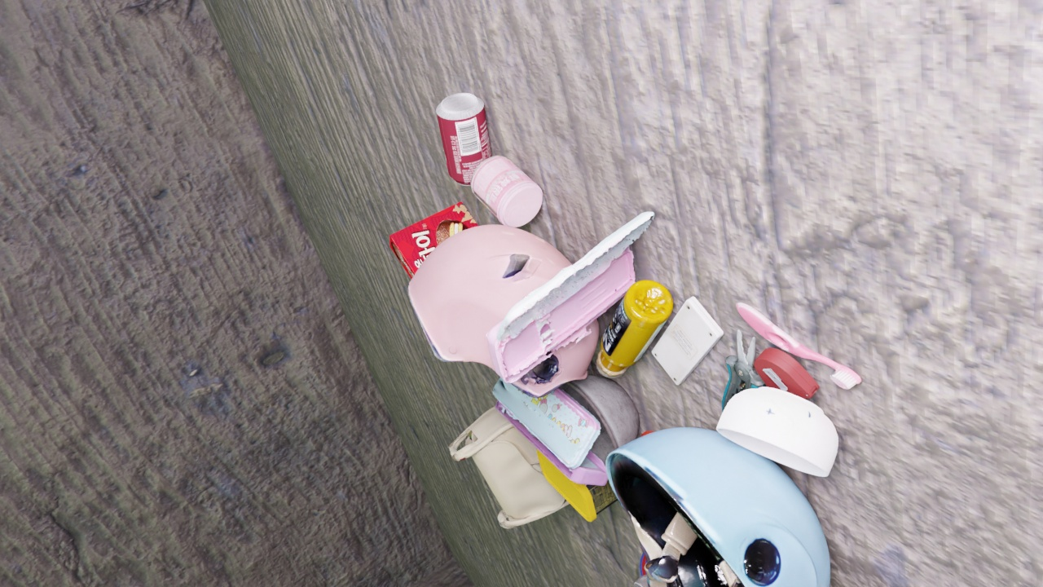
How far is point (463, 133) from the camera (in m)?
0.975
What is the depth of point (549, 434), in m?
1.006
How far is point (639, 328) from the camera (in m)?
0.853
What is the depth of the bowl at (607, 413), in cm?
103.9
